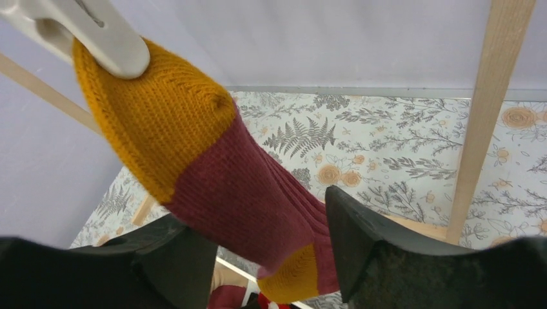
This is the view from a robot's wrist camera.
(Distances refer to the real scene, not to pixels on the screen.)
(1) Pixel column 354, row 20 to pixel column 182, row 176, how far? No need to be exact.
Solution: That's roughly 18 inches.
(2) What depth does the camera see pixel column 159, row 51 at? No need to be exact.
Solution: Maybe 3 inches.
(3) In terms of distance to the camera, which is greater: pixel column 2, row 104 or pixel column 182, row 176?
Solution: Pixel column 2, row 104, by depth.
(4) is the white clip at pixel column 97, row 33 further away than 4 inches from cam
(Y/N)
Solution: N.
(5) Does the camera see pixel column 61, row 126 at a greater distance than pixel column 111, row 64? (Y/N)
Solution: Y.
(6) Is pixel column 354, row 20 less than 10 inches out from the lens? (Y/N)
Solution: N.
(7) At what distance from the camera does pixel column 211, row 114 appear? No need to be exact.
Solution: It's 3 inches away.
